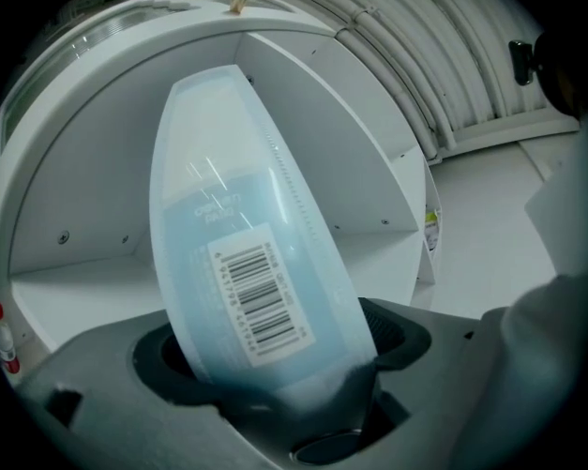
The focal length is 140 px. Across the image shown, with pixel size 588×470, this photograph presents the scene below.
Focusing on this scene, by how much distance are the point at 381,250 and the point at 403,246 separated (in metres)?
0.044

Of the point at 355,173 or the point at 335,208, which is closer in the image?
the point at 355,173

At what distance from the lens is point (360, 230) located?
305mm

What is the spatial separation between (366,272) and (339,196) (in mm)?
154

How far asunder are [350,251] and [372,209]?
118 mm

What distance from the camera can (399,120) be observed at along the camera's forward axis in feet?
0.906

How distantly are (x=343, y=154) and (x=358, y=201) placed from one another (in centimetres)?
9.2

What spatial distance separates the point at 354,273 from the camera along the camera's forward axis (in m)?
0.274

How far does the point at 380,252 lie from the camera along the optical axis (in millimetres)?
252

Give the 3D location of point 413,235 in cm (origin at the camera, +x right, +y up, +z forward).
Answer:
(21.4, -0.3, 21.2)

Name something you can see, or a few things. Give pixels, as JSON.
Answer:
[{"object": "case", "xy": [235, 256]}]

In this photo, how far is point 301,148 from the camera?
0.195 m

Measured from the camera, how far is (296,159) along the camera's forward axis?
0.221m

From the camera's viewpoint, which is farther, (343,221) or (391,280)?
(343,221)

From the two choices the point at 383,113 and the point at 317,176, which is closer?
the point at 317,176

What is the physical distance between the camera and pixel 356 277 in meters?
0.265

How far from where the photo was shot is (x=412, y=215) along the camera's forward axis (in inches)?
7.47

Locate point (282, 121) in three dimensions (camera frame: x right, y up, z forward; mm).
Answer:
(-15, 158, 165)
